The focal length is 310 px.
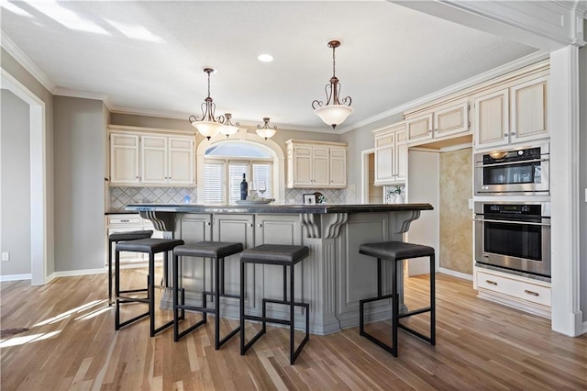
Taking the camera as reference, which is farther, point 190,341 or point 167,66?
point 167,66

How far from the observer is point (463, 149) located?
15.0 ft

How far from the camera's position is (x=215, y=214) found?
3.07 metres

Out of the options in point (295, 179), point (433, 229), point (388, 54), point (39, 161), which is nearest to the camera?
point (388, 54)

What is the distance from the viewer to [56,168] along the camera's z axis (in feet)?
15.2

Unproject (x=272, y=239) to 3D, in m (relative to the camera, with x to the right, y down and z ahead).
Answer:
(-0.19, 0.40, 2.87)

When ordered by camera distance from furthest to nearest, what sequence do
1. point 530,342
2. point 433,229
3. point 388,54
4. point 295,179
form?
point 295,179, point 433,229, point 388,54, point 530,342

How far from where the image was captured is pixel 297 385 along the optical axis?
1.93m

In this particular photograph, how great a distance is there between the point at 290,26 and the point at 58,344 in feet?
10.9

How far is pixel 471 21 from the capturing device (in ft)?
7.38

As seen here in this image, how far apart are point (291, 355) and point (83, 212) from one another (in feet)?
13.7

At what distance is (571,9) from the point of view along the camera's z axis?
265 centimetres

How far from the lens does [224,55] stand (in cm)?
346

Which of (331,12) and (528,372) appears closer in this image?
(528,372)

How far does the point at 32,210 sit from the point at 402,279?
468 cm

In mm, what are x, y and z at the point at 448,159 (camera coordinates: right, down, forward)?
(2378, -558, 4836)

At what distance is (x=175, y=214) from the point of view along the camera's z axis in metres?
3.26

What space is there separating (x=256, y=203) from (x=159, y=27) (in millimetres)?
1844

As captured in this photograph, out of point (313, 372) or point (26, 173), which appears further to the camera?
point (26, 173)

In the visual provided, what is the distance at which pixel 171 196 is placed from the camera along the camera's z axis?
5.93 m

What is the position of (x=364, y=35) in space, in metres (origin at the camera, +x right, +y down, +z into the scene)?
(0.68, -1.54, 3.03)

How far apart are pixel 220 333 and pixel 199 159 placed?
400 centimetres

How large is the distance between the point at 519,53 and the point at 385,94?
1705 millimetres
